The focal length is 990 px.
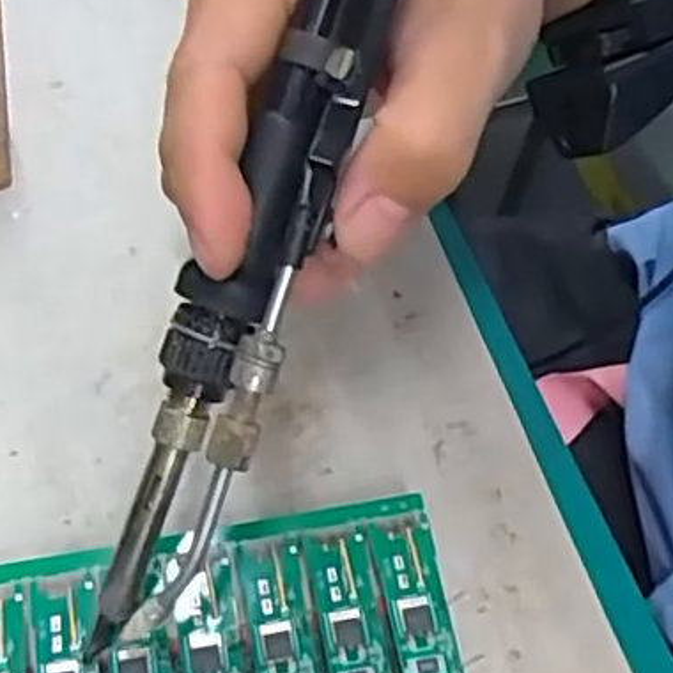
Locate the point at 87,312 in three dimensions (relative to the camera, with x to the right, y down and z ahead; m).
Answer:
(-0.074, -0.007, 0.291)

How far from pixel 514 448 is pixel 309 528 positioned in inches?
2.60

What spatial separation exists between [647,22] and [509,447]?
14.0cm

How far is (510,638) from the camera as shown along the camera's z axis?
10.20 inches

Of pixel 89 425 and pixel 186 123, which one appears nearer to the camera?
pixel 186 123

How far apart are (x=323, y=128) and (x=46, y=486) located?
0.412 ft

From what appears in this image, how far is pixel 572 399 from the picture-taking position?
1.600ft

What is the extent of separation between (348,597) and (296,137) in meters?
0.112

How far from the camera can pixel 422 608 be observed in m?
0.247

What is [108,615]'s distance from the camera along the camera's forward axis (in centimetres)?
23.2

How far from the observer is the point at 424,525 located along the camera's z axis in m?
0.256

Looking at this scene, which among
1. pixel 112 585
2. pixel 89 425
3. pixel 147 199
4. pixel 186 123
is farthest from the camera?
pixel 147 199

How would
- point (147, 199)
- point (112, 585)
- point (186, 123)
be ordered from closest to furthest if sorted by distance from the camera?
point (186, 123), point (112, 585), point (147, 199)

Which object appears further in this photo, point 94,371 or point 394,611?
point 94,371

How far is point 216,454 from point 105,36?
0.191m

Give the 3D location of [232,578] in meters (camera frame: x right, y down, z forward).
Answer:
(-0.026, 0.059, 0.246)

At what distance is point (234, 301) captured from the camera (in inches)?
8.59

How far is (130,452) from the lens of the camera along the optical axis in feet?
0.897

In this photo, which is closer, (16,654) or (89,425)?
(16,654)

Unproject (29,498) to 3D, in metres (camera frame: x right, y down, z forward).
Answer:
(-0.083, 0.043, 0.266)

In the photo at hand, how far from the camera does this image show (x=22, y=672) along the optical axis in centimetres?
23.4

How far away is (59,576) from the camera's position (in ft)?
0.797

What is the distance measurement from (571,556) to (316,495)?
0.224 ft
